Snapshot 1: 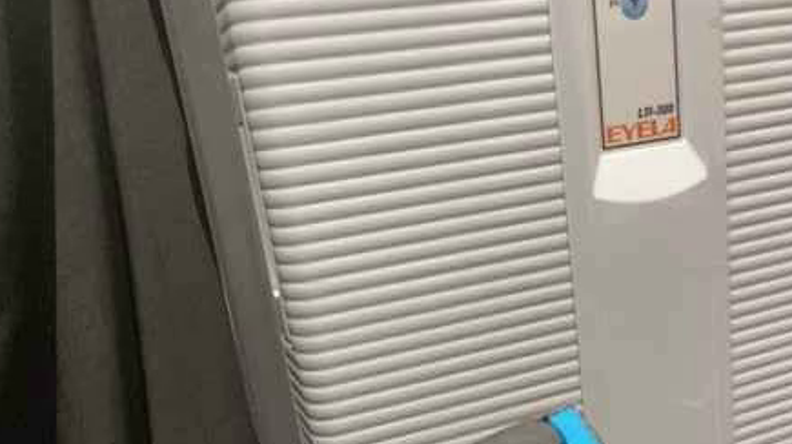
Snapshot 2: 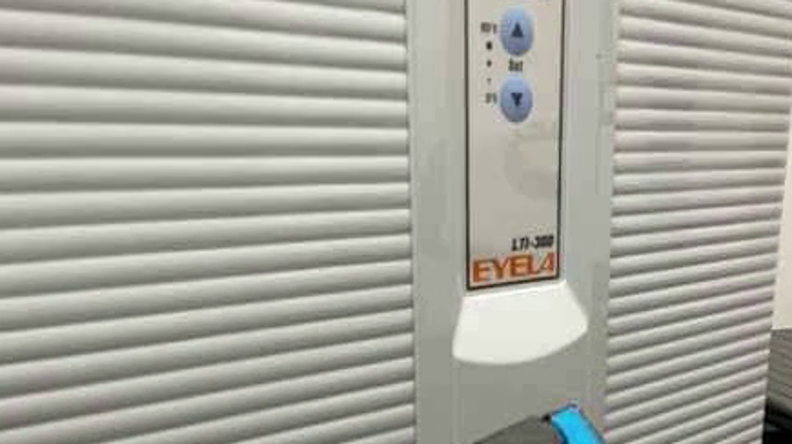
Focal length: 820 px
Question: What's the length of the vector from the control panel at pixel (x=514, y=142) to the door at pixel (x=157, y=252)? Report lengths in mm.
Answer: 106 mm

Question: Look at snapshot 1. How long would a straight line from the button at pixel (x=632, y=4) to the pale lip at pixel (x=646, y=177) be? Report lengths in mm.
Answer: 67 mm

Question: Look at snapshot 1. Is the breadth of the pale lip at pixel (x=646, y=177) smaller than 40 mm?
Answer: Yes

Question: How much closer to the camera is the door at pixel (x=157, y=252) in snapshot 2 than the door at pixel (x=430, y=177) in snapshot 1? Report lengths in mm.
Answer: 122 mm

